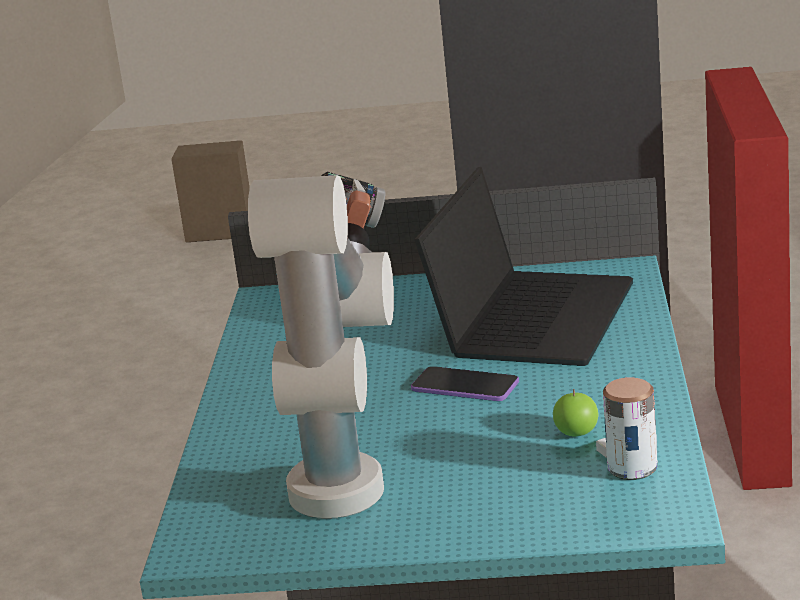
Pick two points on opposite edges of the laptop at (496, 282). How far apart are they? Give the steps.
Real size ≈ 32.1 cm
Endpoints: (423, 229), (593, 353)
Size in pixels = √((593 - 423)² + (353 - 229)²) = 210 px
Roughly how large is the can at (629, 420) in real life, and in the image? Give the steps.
Real size ≈ 13.3 cm
Endpoints: (627, 378), (632, 479)
Size in pixels = √((632 - 627)² + (479 - 378)²) = 101 px
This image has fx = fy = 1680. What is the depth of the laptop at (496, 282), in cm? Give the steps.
Distance = focal length · real size / size in pixels = 1680 · 32.1 / 210 = 256.8 cm
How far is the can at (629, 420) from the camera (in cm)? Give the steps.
Distance = focal length · real size / size in pixels = 1680 · 13.3 / 101 = 221.2 cm
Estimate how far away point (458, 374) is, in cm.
252.9
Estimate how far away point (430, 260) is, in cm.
255.8
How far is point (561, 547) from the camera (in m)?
2.081
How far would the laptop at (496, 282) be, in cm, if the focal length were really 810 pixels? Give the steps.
Distance = focal length · real size / size in pixels = 810 · 32.1 / 210 = 123.8 cm
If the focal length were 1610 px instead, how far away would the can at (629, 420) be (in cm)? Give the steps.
Distance = focal length · real size / size in pixels = 1610 · 13.3 / 101 = 212.0 cm
